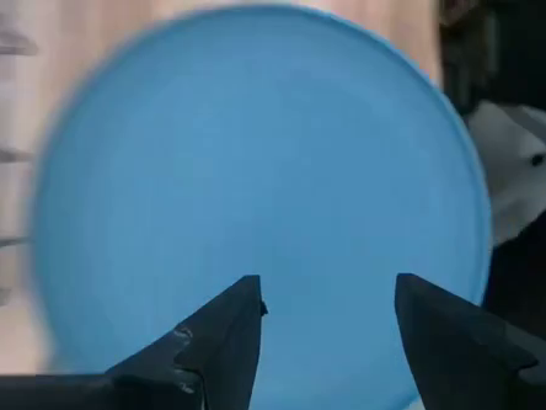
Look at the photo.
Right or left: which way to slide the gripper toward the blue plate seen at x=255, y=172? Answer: left
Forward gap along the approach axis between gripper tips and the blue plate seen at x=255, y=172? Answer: It's 13.9 centimeters.
